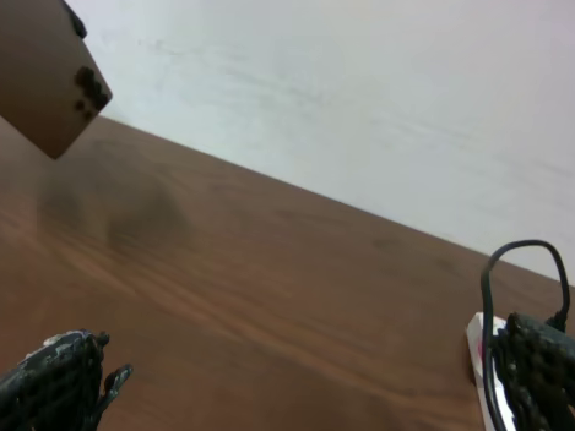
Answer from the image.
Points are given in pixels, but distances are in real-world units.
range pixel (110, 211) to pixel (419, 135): 0.42 m
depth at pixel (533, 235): 0.58 m
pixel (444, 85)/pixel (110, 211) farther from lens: Pixel (444, 85)
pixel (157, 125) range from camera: 0.68 m
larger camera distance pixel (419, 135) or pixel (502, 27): Pixel (419, 135)
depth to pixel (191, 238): 0.45 m
